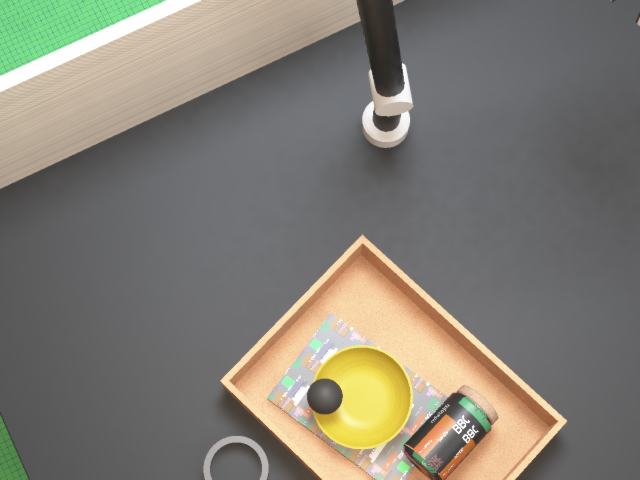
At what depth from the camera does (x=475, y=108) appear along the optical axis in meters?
2.012

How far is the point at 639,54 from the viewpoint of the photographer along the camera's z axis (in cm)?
203.6

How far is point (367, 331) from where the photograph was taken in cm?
191.9

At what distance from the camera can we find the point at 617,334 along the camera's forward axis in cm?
192.1

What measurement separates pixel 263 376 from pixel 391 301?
8.84 inches

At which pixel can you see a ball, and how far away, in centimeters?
(324, 396), 180.7 centimeters

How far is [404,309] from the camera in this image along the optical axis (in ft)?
6.323

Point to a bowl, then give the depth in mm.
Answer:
(366,397), 1871 mm

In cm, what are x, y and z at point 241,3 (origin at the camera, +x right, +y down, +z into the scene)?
(-11.0, -33.2, 178.3)

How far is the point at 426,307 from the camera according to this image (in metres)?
1.889

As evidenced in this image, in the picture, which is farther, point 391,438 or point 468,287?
point 468,287

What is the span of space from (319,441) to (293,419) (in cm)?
5.0

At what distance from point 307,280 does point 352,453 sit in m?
0.272

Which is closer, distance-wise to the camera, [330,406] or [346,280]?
[330,406]

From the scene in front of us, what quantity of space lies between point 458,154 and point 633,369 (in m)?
0.424

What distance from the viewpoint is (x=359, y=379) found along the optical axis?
187.7 cm

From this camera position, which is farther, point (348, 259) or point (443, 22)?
point (443, 22)

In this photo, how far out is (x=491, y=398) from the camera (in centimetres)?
189.3

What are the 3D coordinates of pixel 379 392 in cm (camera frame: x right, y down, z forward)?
(8.8, 22.4, 186.8)
